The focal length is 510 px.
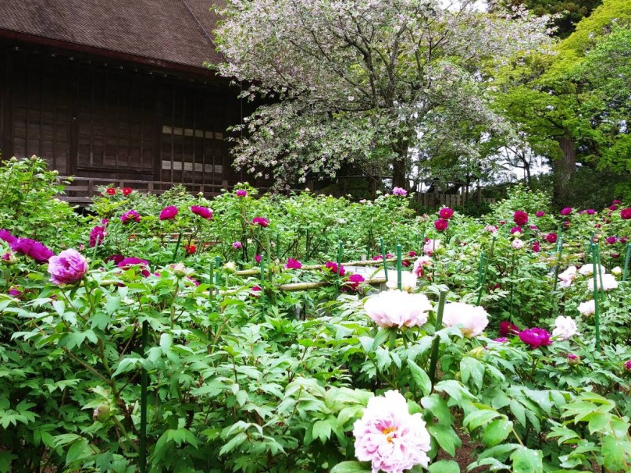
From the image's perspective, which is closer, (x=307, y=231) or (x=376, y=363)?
(x=376, y=363)

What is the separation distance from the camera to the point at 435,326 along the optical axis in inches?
58.2

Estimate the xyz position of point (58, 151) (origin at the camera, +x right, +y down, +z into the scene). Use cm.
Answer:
(-496, -164, 974)

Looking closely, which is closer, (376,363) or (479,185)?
(376,363)

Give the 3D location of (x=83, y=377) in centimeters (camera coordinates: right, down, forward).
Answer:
(-83, 50, 182)

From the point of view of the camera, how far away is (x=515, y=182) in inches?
756

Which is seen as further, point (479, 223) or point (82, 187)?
point (82, 187)

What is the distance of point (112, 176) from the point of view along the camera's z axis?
10278mm

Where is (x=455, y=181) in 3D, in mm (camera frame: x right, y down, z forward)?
(4501, -1772, 16159)

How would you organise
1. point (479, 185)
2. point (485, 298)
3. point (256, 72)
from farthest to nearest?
point (479, 185)
point (256, 72)
point (485, 298)

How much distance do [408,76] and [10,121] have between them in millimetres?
8063

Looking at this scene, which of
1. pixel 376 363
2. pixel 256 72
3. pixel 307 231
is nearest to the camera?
pixel 376 363

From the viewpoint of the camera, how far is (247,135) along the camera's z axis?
38.9 ft

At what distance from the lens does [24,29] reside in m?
8.32

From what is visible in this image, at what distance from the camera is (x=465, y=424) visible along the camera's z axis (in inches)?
46.4

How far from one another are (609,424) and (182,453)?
1118mm

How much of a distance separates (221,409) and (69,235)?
2068 mm

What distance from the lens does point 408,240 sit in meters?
4.85

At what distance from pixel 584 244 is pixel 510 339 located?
9.19ft

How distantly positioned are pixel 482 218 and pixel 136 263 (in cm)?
640

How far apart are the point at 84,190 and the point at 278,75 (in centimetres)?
469

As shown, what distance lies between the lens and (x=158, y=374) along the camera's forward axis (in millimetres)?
1600

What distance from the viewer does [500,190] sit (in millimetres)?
17472
